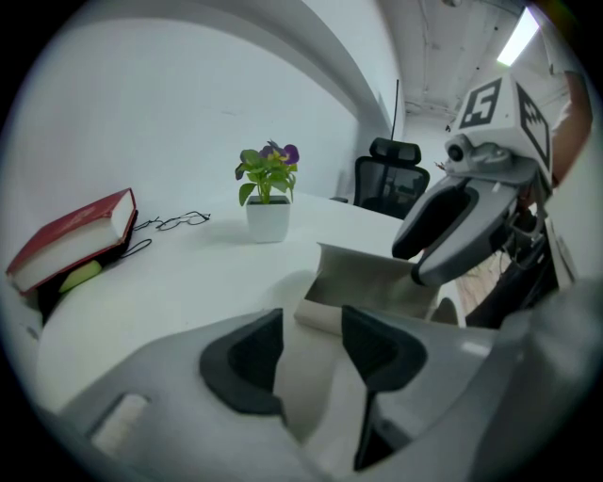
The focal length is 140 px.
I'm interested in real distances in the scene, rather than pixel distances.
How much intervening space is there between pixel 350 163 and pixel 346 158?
0.112m

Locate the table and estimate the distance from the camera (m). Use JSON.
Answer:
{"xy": [179, 281], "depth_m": 0.140}

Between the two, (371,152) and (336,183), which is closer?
(371,152)

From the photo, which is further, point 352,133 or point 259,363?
point 352,133

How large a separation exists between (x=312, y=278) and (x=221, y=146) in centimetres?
44.0

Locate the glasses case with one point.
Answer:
(363, 281)

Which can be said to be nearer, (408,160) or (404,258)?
(404,258)

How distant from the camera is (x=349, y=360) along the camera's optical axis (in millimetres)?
92

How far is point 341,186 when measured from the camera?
3.467 feet

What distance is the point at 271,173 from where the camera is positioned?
185 millimetres

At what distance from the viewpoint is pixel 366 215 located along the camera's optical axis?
1.346 feet

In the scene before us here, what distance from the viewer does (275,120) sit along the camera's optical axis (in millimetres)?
423

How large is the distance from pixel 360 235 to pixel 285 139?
49.2 centimetres

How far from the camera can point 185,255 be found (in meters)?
0.183

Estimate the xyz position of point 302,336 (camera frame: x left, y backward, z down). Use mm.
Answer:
(2, -109, 83)

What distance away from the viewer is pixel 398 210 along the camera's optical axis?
823 millimetres

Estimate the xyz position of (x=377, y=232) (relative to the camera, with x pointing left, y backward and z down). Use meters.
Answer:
(-0.167, -0.307, -0.018)

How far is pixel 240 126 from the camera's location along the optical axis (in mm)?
346

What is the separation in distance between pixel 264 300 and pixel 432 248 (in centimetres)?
15.7
